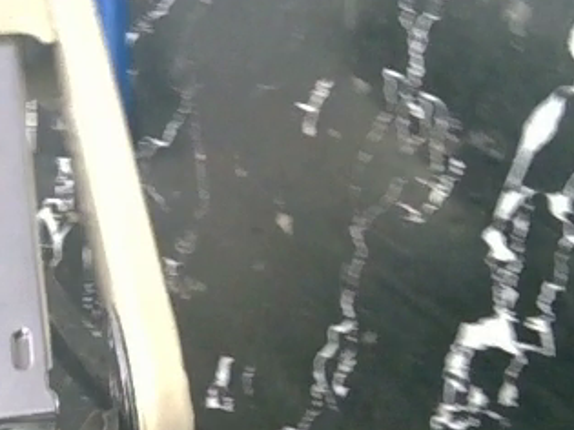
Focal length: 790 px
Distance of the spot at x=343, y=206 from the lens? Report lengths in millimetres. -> Maybe 224 millimetres.
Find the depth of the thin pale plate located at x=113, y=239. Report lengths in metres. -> 0.142 metres or so.
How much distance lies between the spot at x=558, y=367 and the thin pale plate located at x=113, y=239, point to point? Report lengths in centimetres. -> Straight line: 10.2 centimetres.
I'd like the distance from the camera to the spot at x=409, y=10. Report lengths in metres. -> Somewhere near 0.208 metres.
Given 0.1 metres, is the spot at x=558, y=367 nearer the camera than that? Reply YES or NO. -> NO
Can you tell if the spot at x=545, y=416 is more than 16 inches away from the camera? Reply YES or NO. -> NO
